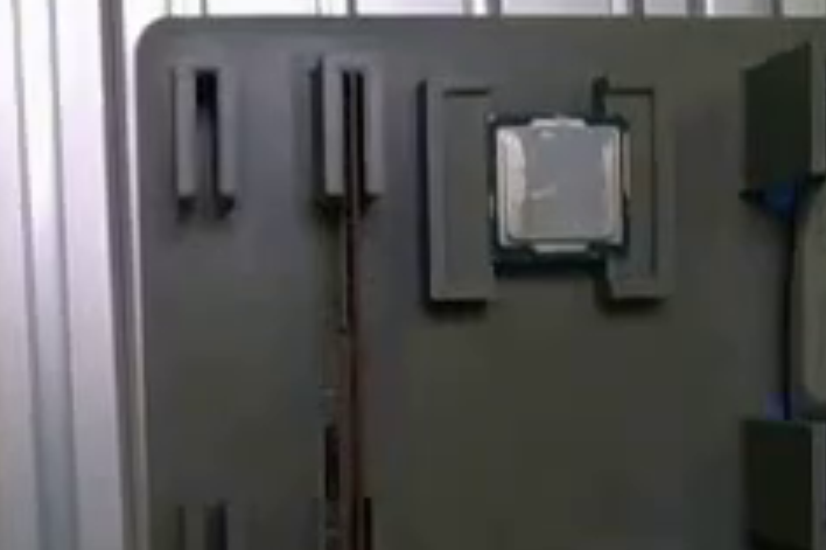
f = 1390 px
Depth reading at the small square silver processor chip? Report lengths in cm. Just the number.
34.8
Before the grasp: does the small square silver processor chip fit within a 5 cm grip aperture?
yep
